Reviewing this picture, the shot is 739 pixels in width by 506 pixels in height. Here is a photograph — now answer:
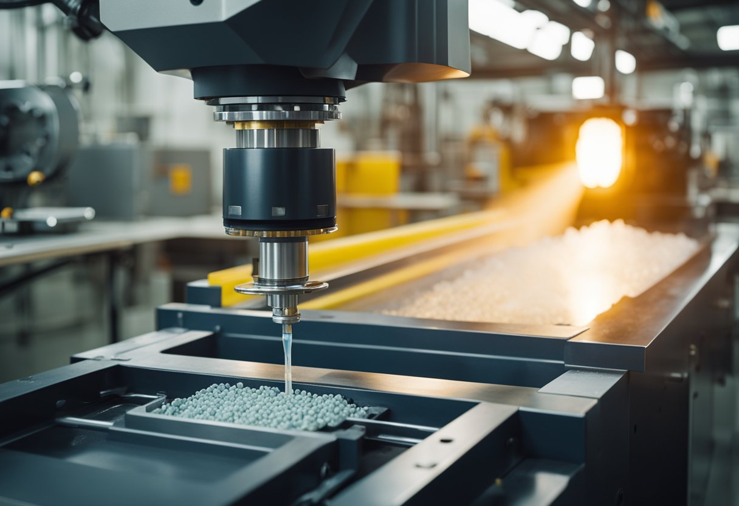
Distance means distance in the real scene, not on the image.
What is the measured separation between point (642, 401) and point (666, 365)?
15 cm

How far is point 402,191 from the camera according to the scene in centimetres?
740

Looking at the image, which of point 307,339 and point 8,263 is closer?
point 307,339

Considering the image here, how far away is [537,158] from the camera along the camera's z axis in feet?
8.93

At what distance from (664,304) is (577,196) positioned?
169cm

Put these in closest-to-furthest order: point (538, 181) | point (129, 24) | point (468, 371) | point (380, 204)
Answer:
point (129, 24) < point (468, 371) < point (538, 181) < point (380, 204)

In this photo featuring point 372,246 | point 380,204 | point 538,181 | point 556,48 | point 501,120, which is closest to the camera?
point 372,246

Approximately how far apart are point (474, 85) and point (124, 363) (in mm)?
10375

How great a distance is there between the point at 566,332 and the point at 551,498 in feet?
1.29

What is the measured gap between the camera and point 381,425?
0.86m

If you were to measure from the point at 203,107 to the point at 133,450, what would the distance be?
7.21m

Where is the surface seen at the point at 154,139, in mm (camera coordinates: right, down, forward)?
(-2158, -1138, 7480)

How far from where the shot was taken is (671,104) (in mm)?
2781

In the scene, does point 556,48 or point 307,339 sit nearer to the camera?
point 307,339

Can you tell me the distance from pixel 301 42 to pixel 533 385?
595 millimetres

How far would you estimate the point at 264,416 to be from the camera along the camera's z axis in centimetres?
83

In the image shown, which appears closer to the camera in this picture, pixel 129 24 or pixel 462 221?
pixel 129 24

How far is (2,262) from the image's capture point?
254cm

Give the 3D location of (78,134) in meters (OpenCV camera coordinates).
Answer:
(-1.20, -0.49, 3.06)

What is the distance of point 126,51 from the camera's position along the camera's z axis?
22.8 ft

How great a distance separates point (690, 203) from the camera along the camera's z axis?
2.81 meters

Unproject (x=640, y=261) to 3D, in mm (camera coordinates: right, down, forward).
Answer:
(732, 24, 2014)

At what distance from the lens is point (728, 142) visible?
6898mm
